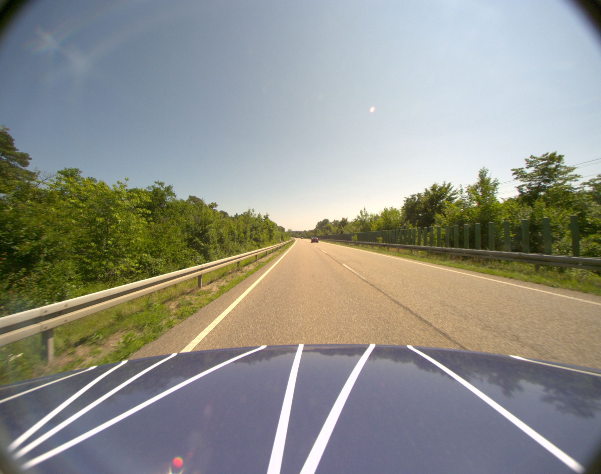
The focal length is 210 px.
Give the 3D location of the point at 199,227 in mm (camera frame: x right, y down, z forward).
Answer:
(-7022, -837, 14526)

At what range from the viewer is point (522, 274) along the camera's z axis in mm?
7366

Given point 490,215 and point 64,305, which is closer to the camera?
point 64,305

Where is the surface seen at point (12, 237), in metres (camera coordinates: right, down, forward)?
(-7.08, -0.04, 5.16)

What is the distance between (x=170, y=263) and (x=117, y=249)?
7.60ft

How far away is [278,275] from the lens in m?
9.23

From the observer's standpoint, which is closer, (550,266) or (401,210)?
(550,266)

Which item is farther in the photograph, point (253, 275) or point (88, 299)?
point (253, 275)

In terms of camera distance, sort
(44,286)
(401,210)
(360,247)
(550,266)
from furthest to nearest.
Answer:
(401,210) → (360,247) → (550,266) → (44,286)

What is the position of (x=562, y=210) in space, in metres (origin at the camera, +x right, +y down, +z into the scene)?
(16.99, -1.92, 13.74)

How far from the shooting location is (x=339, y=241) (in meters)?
40.7

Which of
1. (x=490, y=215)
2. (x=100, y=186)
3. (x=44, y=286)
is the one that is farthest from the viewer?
(x=490, y=215)

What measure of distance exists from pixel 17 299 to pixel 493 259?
14774mm

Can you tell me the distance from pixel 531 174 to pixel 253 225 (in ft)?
82.5

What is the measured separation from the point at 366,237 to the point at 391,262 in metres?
13.2

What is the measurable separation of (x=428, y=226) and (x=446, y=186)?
6.31 meters

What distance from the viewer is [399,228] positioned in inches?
942

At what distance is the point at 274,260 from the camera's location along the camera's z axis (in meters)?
15.9

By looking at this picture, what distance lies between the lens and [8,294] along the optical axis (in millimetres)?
4875

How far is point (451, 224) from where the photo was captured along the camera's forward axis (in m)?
15.8

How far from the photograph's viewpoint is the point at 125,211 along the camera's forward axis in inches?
363

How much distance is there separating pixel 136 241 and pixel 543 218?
21.5m

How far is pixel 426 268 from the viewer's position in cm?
987
